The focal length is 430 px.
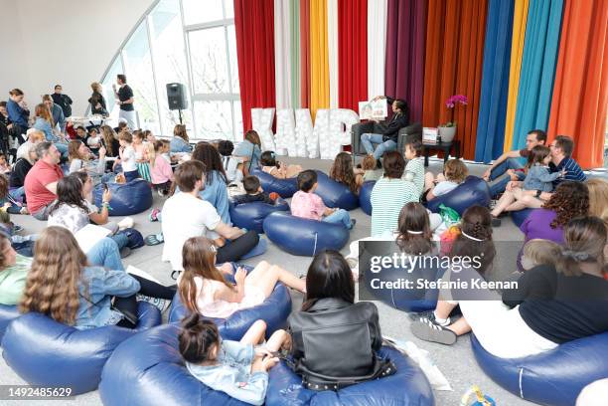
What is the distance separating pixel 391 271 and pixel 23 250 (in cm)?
304

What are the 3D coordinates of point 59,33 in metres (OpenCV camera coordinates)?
(-6.45, -4.46, 11.35)

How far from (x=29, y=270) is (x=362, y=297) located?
200cm

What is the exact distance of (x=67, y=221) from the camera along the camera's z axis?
3133 millimetres

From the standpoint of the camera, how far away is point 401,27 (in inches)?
249

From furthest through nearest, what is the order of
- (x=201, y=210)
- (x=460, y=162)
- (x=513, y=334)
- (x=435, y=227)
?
1. (x=460, y=162)
2. (x=435, y=227)
3. (x=201, y=210)
4. (x=513, y=334)

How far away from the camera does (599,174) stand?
5480mm

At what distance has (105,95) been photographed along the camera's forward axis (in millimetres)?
11672

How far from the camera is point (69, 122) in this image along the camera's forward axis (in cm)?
927

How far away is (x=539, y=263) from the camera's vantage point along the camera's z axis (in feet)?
6.87

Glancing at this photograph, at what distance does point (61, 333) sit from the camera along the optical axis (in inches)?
82.7

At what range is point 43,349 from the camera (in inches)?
81.2

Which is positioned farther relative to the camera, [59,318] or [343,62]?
[343,62]

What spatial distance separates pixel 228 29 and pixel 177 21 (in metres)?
1.64

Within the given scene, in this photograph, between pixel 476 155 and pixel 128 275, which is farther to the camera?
pixel 476 155

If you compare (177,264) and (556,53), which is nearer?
(177,264)

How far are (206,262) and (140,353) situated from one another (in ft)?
1.75

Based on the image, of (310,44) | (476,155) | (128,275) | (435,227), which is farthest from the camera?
(310,44)

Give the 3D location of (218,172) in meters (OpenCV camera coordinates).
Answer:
(-0.75, -0.26, 3.74)

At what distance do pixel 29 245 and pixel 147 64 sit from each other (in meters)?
8.34

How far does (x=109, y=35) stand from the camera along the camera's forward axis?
10.6m

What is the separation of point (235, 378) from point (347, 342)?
0.49 meters

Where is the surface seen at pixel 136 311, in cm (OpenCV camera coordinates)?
(-100, 65, 257)
